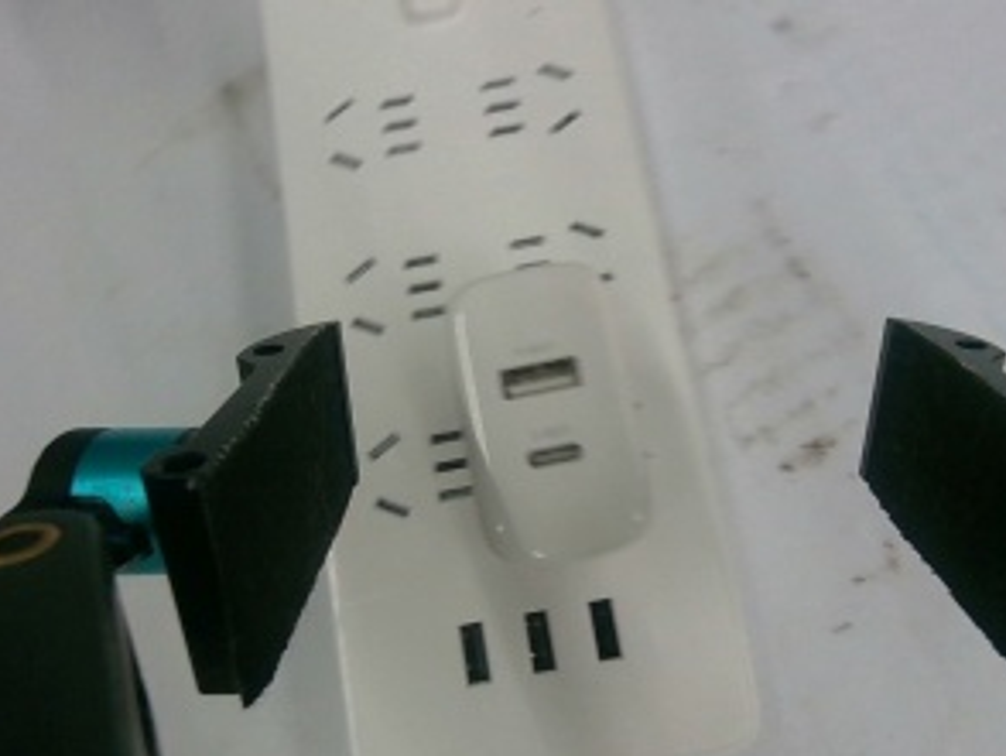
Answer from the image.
Q1. How wide is the white USB charger at column 552, row 425 where the fingers would close on it in meters? A rough figure will do. Reply in plain English.
A1. The span of the white USB charger at column 552, row 425 from edge to edge is 0.03m.

Q2. If you measured the white USB charger at column 552, row 425 with a tape, what would you get along its longest side in meters? A rough figure will do. Reply in plain English.
A2. Tip to tip, the white USB charger at column 552, row 425 measures about 0.07m.

Q3. If you stretched a string from the strip at column 511, row 206 straight to the white USB charger at column 552, row 425, how long would it be in meters? A rough figure will do. Reply in plain English.
A3. The vector from the strip at column 511, row 206 to the white USB charger at column 552, row 425 has a length of 0.05m.

Q4. Find the distance between the white USB charger at column 552, row 425 and the camera. [meters] A rough figure will do. Reply in plain English.
A4. The range from the camera to the white USB charger at column 552, row 425 is 0.17m.

